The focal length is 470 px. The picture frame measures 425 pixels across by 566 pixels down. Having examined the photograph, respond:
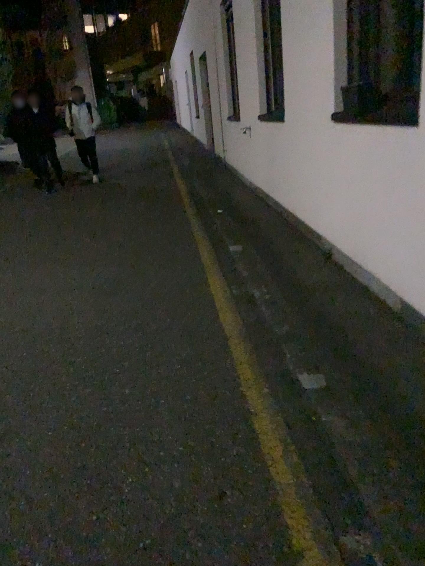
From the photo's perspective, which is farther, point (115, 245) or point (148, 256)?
point (115, 245)

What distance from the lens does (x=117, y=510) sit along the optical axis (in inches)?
66.2

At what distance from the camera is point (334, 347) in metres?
2.50

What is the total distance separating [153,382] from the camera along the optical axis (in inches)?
95.5

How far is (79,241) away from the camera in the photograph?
193 inches

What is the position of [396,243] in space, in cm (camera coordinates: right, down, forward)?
(107, -19, 272)

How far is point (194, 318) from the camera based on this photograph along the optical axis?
3.10 metres

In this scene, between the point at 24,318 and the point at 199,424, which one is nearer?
the point at 199,424

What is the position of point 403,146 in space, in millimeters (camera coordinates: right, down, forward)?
(1020, -698, 2506)

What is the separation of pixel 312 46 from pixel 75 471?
346 centimetres

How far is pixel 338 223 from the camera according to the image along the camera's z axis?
3596 millimetres

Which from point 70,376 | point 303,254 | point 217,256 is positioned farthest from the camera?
point 217,256

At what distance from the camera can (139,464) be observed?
1884 mm

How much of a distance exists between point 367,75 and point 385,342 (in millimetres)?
1867

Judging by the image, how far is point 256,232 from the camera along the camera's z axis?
4.66 metres

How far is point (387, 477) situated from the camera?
1.66 metres

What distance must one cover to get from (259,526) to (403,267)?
1.69 meters

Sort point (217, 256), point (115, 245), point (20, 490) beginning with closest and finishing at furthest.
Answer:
1. point (20, 490)
2. point (217, 256)
3. point (115, 245)

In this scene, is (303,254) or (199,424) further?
(303,254)

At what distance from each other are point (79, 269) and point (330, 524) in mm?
3134

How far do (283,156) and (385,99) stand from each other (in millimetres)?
2099

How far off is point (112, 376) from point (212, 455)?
828mm

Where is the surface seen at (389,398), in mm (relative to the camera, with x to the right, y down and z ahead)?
(777, 529, 2051)
